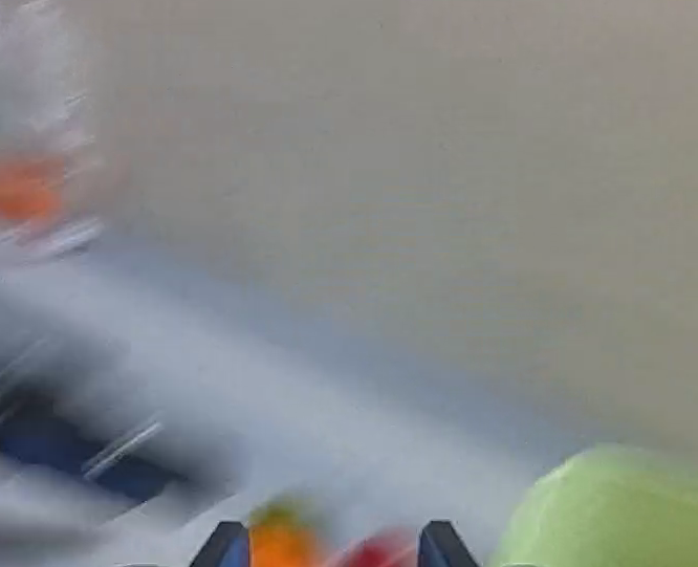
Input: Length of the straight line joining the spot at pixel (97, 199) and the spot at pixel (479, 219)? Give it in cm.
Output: 26 cm
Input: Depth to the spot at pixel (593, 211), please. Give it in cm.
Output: 35 cm
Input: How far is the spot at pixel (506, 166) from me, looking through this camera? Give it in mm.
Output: 373 mm
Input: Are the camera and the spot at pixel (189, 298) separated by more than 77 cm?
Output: no
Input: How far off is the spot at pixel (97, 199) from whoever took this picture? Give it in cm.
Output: 50 cm
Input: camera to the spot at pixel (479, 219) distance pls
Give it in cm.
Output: 39 cm
